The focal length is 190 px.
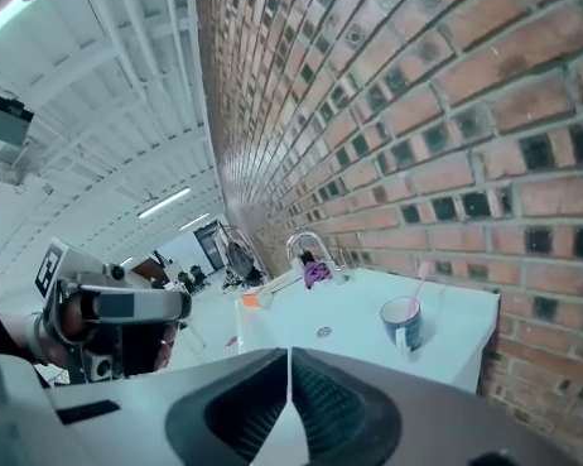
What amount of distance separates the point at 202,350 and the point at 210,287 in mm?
2958

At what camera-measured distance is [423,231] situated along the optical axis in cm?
36.4

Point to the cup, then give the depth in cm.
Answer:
(400, 321), 29.7 cm

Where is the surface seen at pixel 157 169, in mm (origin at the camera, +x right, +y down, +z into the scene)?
(-2360, -1187, 2938)

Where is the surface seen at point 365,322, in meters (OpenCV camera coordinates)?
(0.195, 0.229, 0.443)

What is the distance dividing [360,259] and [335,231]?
14.2cm

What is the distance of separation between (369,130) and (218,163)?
2.833 metres

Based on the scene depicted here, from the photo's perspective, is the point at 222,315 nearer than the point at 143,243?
Yes

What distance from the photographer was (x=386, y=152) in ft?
1.201

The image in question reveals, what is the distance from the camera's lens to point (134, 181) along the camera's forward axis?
276.8cm

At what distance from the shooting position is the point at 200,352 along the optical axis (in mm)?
2233

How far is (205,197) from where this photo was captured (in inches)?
177.45

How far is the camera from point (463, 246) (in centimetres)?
28.7

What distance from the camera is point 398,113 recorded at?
0.300 m

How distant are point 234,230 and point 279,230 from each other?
1716 millimetres

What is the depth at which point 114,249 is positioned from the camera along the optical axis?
4.057 m

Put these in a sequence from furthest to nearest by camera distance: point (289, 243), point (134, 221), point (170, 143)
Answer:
1. point (134, 221)
2. point (170, 143)
3. point (289, 243)

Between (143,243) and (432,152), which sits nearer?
(432,152)
